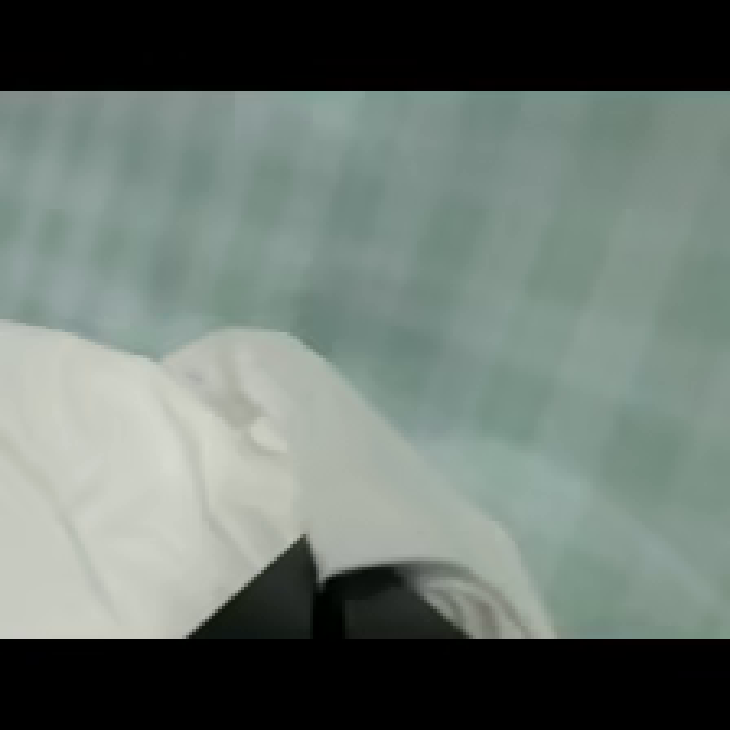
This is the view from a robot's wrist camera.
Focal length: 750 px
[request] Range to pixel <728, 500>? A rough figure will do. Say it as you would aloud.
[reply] thirty-eight centimetres
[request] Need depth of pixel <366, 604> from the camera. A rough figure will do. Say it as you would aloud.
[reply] fourteen centimetres
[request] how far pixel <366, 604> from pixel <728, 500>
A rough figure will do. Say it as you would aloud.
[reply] thirty-one centimetres
